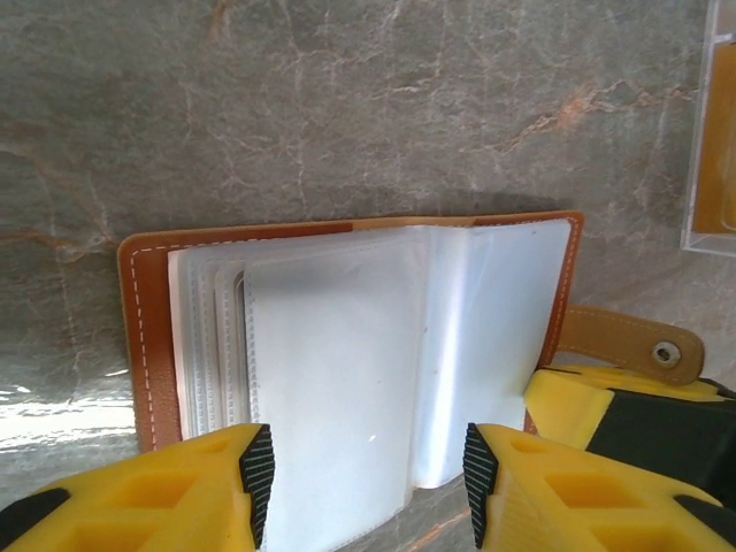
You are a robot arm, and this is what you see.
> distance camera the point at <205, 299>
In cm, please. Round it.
Somewhere near 11 cm.
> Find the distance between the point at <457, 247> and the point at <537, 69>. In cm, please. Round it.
About 7 cm.
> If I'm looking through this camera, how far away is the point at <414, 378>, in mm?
Looks like 149 mm.
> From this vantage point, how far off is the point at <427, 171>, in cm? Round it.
14 cm, roughly.
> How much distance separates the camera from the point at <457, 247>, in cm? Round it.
14 cm or so.
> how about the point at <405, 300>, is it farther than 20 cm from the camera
no
